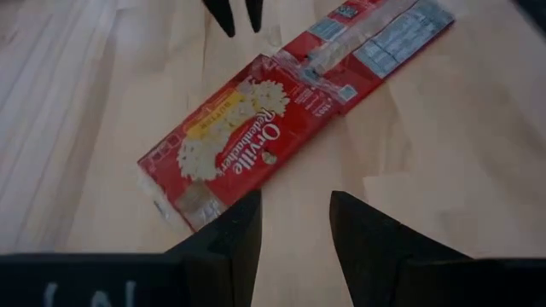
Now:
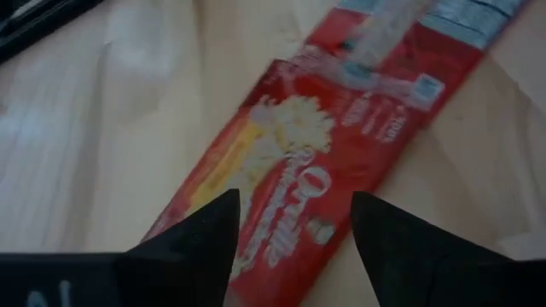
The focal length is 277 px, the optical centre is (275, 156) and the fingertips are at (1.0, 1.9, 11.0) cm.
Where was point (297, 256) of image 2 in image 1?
[254, 169]
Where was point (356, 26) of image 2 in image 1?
[316, 46]
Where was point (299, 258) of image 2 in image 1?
[255, 170]
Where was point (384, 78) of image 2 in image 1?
[325, 81]
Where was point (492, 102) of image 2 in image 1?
[380, 110]
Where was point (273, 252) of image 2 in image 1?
[239, 166]
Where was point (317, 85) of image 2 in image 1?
[285, 76]
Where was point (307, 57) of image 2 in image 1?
[282, 58]
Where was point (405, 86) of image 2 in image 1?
[336, 88]
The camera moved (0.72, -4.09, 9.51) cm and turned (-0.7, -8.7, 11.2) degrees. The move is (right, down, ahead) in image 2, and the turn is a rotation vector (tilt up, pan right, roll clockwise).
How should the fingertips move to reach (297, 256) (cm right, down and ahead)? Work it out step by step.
Same point in image 1: (254, 169)
Lens distortion: small
Without the rotation = (254, 169) rotated by (0.7, 8.7, -11.2) degrees = (298, 165)
Parallax in y = 165 − 256 = -91 px
Pixels from centre = 165 − 156 = 9 px
Depth = (focal length × move down − pixels from centre × move ahead) ÷ parallax = (277 × (-4.09) − 9 × 9.51) ÷ (-91) = (-1132.93 − 85.59) ÷ (-91) = -1218.52 ÷ (-91) = 13.4 cm
Right of the camera = (x − centre x) × depth ÷ focal length = (297 − 275) × 13.4 ÷ 277 = 1.1 cm
Down from the camera = (y − centre y) × depth ÷ focal length = (256 − 156) × 13.4 ÷ 277 = 4.8 cm
Offset = (right, down, depth) − fingertips = (1.1, 4.8, 13.4) − (1.0, 1.9, 11.0) = (0.1, 2.9, 2.4) cm
Is that point where the fingertips would close? no
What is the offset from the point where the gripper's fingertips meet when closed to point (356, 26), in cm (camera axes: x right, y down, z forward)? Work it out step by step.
Same point in image 1: (316, 46)
Lens distortion: small
Without the rotation = (316, 46) rotated by (0.7, 8.7, -11.2) degrees = (337, 29)
Parallax in x = 337 − 356 = -19 px
Pixels from centre = 337 − 275 = 62 px
Depth = (focal length × move right − pixels from centre × move ahead) ÷ parallax = (277 × 0.72 − 62 × 9.51) ÷ (-19) = (199.44 − 589.62) ÷ (-19) = -390.18 ÷ (-19) = 20.5 cm
Right of the camera ≈ 6.1 cm
Down from the camera ≈ -9.8 cm
Offset = (right, down, depth) − fingertips = (6.1, -9.8, 20.5) − (1.0, 1.9, 11.0) = (5.1, -11.7, 9.5) cm
Is that point where the fingertips would close? no
